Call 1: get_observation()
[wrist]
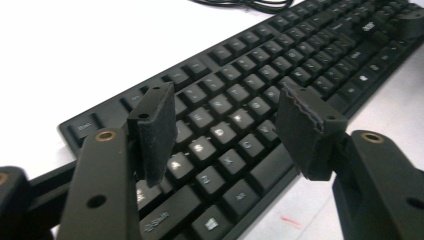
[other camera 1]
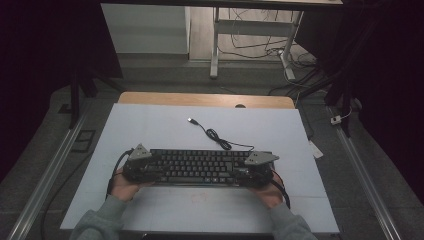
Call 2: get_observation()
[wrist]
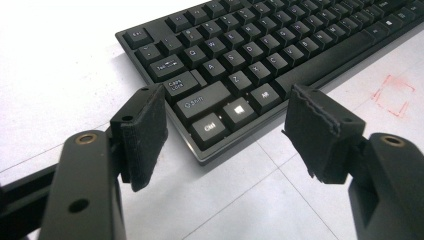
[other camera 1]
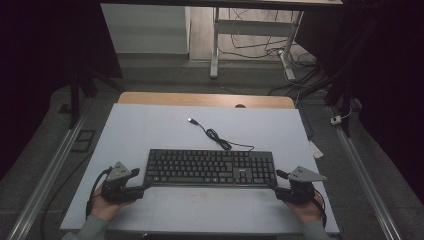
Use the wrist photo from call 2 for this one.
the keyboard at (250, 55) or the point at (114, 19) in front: keyboard at (250, 55)
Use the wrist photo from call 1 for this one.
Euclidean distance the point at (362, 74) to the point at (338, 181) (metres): 0.170
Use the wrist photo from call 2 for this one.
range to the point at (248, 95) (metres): 0.153
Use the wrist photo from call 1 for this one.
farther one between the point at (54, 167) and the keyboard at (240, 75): keyboard at (240, 75)
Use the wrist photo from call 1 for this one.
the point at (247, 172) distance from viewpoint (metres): 0.143
